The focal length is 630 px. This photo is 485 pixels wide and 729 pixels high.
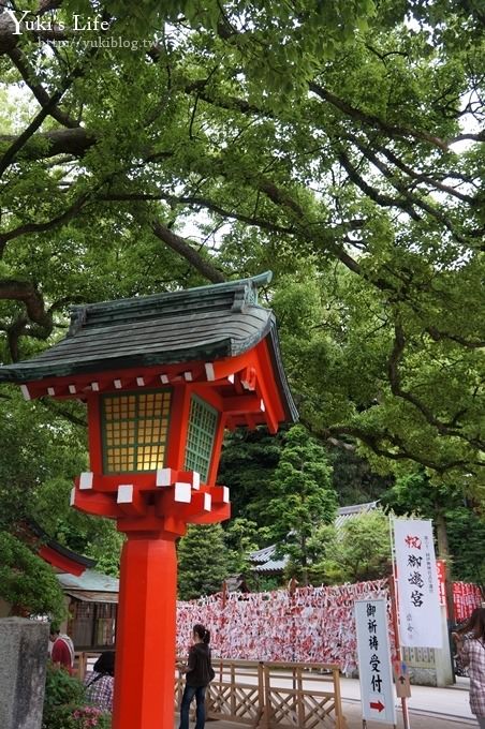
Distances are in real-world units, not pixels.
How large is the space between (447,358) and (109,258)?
7225mm

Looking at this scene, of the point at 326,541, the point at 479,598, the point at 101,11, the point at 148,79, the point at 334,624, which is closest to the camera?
the point at 101,11

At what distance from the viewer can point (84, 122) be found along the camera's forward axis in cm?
1070

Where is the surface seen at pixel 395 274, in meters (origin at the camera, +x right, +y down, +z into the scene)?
(2.27, -1.33, 9.38)

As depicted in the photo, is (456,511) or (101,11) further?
(456,511)

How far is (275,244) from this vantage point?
10305 mm

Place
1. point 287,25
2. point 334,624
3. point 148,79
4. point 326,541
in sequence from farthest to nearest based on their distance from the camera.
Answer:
1. point 326,541
2. point 334,624
3. point 148,79
4. point 287,25

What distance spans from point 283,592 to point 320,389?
4.59 m

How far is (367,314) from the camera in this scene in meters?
12.6

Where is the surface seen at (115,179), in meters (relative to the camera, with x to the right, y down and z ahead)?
(-1.74, -2.54, 8.65)

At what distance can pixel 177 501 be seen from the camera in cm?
552

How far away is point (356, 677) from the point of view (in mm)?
21484

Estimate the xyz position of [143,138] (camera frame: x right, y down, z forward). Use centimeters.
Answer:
(-138, -313, 875)

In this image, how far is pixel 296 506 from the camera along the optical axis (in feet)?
88.3

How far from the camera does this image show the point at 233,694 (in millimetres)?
11883

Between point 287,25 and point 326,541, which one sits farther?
point 326,541

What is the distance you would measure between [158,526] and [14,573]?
3.67 m

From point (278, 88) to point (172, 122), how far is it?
12.9 ft

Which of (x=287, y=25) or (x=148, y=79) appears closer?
(x=287, y=25)

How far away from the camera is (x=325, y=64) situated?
8.76 meters

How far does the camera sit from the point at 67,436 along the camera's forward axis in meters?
16.0

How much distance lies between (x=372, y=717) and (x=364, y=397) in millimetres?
6005

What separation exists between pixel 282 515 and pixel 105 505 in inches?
877
